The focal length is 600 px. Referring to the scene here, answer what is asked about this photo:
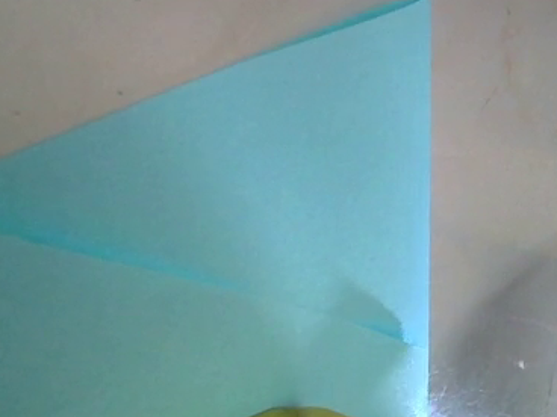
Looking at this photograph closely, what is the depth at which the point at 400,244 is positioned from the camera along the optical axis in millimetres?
102

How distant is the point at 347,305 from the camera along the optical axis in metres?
0.096

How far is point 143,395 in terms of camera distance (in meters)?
0.070

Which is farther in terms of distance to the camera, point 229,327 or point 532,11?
point 532,11

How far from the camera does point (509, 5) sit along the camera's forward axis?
10.5 centimetres

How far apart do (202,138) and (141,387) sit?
0.030m

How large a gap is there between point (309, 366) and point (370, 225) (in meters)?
0.024

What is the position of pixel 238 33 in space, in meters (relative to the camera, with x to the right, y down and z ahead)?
(-0.004, -0.019, 0.064)

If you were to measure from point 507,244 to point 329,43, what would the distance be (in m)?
0.084

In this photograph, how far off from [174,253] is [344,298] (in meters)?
0.036

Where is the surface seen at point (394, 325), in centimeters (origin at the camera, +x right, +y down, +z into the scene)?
(2.1, 2.2, 10.9)

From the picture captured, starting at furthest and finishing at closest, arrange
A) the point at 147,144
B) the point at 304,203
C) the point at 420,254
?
the point at 420,254 > the point at 304,203 > the point at 147,144

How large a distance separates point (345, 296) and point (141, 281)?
0.130 feet

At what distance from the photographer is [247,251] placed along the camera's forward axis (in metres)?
0.076

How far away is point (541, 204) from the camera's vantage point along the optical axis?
5.73 inches

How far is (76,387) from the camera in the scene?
0.063m

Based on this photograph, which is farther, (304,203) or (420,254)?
(420,254)

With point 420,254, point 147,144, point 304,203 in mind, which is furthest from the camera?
point 420,254

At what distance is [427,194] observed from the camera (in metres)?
0.104

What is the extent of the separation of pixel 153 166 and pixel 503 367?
0.445ft

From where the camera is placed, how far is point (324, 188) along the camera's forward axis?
0.272 feet

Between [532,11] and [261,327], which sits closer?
[261,327]

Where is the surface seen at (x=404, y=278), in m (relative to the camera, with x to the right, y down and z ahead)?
(0.023, 0.013, 0.107)
